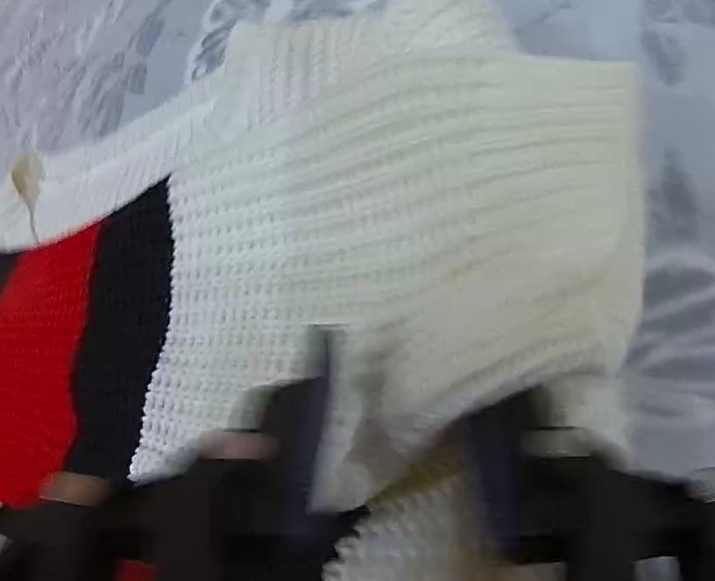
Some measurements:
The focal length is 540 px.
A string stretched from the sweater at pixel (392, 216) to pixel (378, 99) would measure 3.2 cm.
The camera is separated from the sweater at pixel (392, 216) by 13.3 cm.
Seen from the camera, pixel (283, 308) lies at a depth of 15.0 cm.
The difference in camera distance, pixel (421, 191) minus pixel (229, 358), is -3.0 cm.
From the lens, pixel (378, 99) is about 13.6 cm away.
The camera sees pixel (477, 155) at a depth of 12.2 cm.
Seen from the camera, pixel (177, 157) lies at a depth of 23.3 cm.
